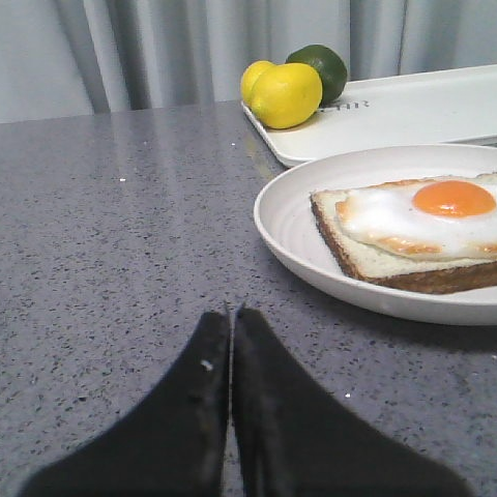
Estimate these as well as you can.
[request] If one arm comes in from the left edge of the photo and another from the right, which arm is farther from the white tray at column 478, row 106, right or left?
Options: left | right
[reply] left
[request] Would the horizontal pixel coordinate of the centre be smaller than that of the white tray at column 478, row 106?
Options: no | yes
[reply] yes
